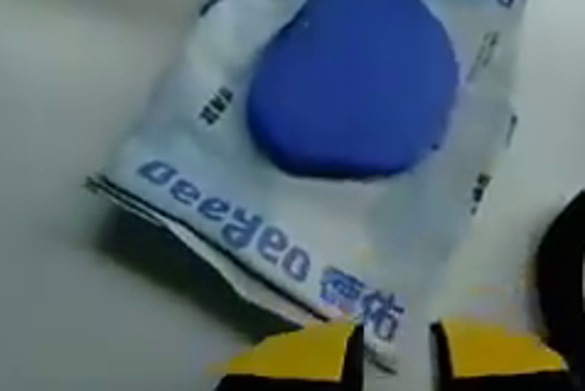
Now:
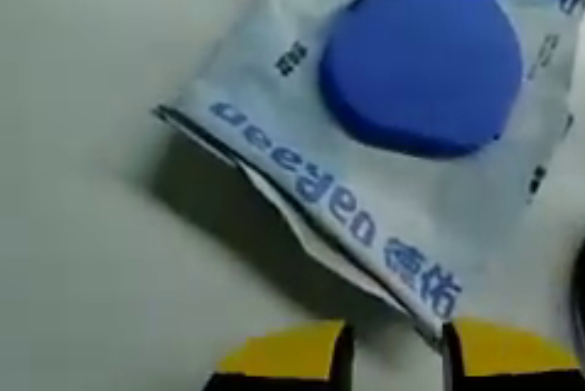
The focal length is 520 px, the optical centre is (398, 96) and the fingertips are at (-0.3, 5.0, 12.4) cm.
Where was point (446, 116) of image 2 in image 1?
[379, 137]
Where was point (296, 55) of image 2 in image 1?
[221, 101]
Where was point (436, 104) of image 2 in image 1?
[368, 126]
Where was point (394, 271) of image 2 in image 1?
[331, 302]
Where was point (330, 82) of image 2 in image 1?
[258, 121]
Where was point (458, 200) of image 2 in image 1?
[397, 219]
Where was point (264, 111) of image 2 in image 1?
[193, 162]
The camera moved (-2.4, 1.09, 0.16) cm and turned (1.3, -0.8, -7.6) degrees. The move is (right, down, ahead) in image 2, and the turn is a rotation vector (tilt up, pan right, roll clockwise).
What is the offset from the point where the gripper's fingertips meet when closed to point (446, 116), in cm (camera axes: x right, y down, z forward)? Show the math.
Match in image 1: (379, 137)
Lens distortion: small
Corrected for the turn = (379, 137) rotated by (-1.3, 0.8, 7.6) degrees = (380, 146)
Parallax in x = 380 - 446 = -66 px
Pixels from centre = 380 - 398 = -18 px
Depth = (focal length × move right - pixels from centre × move ahead) / parallax = (520 × (-2.4) - (-18) × 0.16) / (-66) = (-1248 - (-2.88)) / (-66) = -1245.12 / (-66) = 18.9 cm
Right of the camera = (x - centre x) × depth / focal length = (446 - 398) × 18.9 / 520 = 1.7 cm
Down from the camera = (y - centre y) × depth / focal length = (116 - 96) × 18.9 / 520 = 0.7 cm
Offset = (right, down, depth) - fingertips = (1.7, 0.7, 18.9) - (-0.3, 5.0, 12.4) = (2.0, -4.3, 6.5) cm
Between the fingers? no
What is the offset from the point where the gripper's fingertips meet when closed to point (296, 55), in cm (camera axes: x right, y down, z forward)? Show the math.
Match in image 1: (221, 101)
Lens distortion: too large to triangulate
Depth by eye ≈ 16.6 cm
Right of the camera = (x - centre x) × depth / focal length = (296 - 398) × 16.6 / 520 = -3.3 cm
Down from the camera = (y - centre y) × depth / focal length = (55 - 96) × 16.6 / 520 = -1.3 cm
Offset = (right, down, depth) - fingertips = (-3.3, -1.3, 16.6) - (-0.3, 5.0, 12.4) = (-3.0, -6.3, 4.2) cm
Between the fingers? no
